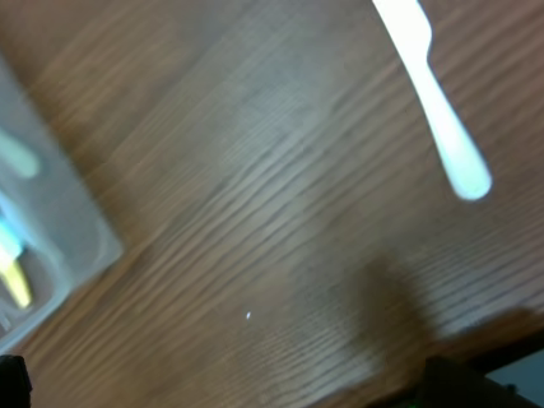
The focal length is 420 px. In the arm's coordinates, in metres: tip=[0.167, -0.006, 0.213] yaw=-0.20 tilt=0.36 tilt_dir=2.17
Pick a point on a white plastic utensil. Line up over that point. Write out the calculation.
White plastic utensil: pixel (404, 18)
Going straight down, the gripper lands at: (298, 223)
Error right in the picture ≈ 0.063 m
Error up in the picture ≈ 0.137 m
Picture right, in the arm's axes = (cos(yaw), sin(yaw)) = (cos(-0.20), sin(-0.20)) = (0.980, -0.199)
Picture up, in the arm's axes = (-sin(yaw), cos(yaw)) = (0.199, 0.980)
Move = error right · picture right + error up · picture up = 0.063 · (0.980, -0.199) + 0.137 · (0.199, 0.980) = (0.089, 0.122) m
Goal = tip + move = (0.167, -0.006) + (0.089, 0.122) = (0.256, 0.116) m
Distance to move = √(0.089² + 0.122²) = 0.151 m
Lined up before the move (within 0.02 m)? 0.151 ≥ 0.02, so no
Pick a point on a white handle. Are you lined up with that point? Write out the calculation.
White handle: pixel (464, 161)
Going straight down, the gripper lands at: (298, 223)
Error right in the picture ≈ 0.106 m
Error up in the picture ≈ 0.047 m
Picture right, in the arm's axes = (cos(yaw), sin(yaw)) = (cos(-0.20), sin(-0.20)) = (0.980, -0.199)
Picture up, in the arm's axes = (-sin(yaw), cos(yaw)) = (0.199, 0.980)
Move = error right · picture right + error up · picture up = 0.106 · (0.980, -0.199) + 0.047 · (0.199, 0.980) = (0.113, 0.025) m
Goal = tip + move = (0.167, -0.006) + (0.113, 0.025) = (0.280, 0.019) m
Distance to move = √(0.113² + 0.025²) = 0.116 m
Lined up (within 0.02 m)? 0.116 ≥ 0.02, so no
